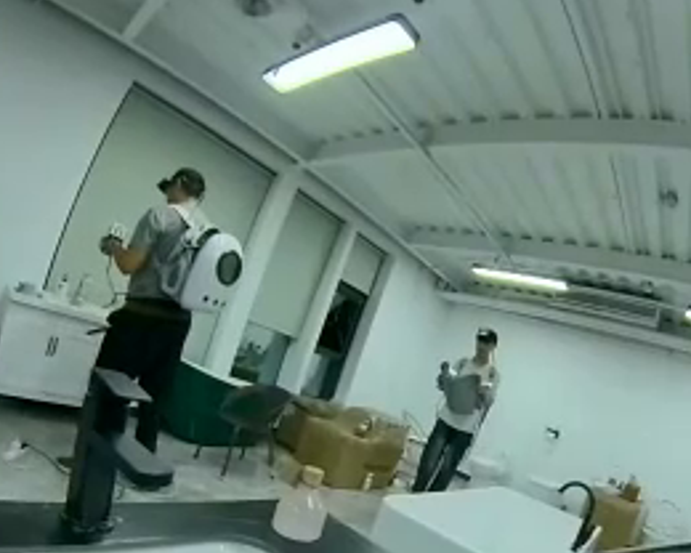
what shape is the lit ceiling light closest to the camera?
it's a long rectangle with slightly rounded corners.

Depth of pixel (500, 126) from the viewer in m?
2.61 meters

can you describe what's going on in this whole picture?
it's a tilted view of a white room with a ribbed ceiling, long lights and tall windows with blinds. two people in caps are standing up, one on the left with a white backpack and one further back holding something grey. there are also cardboard boxes, a white cabinet, and a black faucet and a clear bottle near the camera.

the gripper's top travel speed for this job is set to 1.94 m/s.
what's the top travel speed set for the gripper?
it's set to 1.94 m/s.

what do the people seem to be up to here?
they're both standing and handling things in their hands, but the exact task isn't clear.

